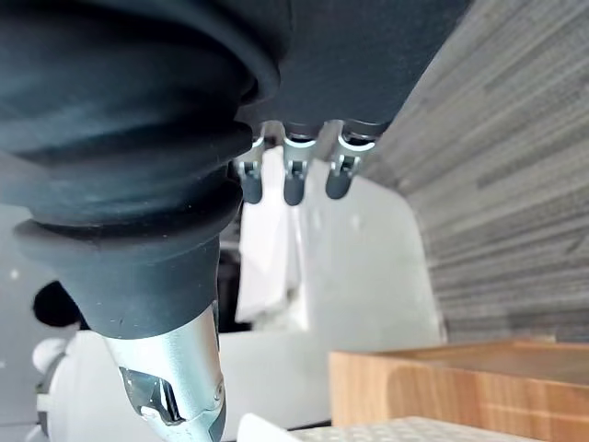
The camera's distance to the spot at (204,362) comes out to eight centimetres.
Comparing the spot at (259,366) and the spot at (415,114), the smaller distance from the camera belongs to the spot at (259,366).
Between the spot at (359,57) and the spot at (89,388), the more distant from the lens is the spot at (89,388).
Ranking the spot at (30,164) and the spot at (306,283) by depth, the farther comes out as the spot at (306,283).
The real-world distance between the spot at (204,362) and the spot at (259,366) is approximately thirty-eight centimetres.
